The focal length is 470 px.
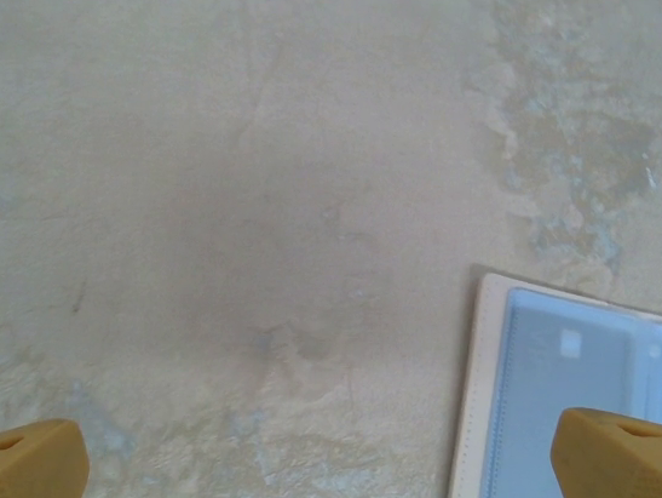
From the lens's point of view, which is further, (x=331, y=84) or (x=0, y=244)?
(x=331, y=84)

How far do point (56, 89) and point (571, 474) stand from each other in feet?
0.735

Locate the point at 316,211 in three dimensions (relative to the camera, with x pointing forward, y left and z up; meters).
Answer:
(0.201, 0.006, 0.016)

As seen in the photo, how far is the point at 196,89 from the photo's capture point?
0.206 m

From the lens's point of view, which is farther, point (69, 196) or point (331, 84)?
point (331, 84)

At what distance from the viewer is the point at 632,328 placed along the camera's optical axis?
20.9cm

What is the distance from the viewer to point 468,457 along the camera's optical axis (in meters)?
0.185

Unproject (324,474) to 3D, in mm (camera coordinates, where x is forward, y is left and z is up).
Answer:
(178, 2, -86)

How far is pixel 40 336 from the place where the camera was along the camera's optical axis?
0.174 metres

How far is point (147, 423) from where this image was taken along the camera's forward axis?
0.566 ft

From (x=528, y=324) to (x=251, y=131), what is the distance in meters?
0.144

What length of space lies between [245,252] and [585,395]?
153 mm

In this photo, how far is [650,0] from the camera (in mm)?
253

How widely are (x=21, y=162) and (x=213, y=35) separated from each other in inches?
3.90

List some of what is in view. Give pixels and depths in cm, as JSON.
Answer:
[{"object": "card holder", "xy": [535, 401], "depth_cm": 19.4}]

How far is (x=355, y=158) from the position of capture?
20.9cm

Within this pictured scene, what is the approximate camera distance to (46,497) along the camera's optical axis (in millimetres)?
79
